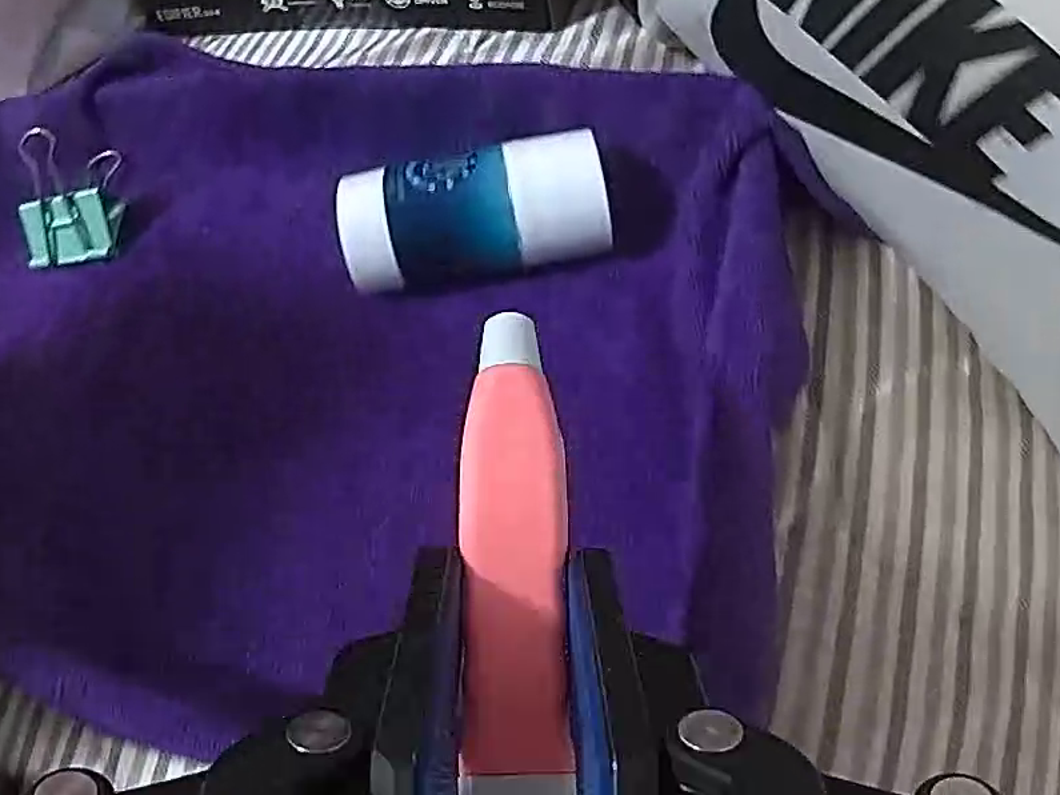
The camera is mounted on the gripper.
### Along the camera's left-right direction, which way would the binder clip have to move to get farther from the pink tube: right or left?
Left

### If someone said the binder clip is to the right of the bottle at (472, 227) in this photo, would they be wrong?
Yes

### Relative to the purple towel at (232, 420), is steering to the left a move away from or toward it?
Toward

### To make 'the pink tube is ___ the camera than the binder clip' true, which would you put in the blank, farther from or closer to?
Closer to

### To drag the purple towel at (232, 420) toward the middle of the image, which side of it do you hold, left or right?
Right

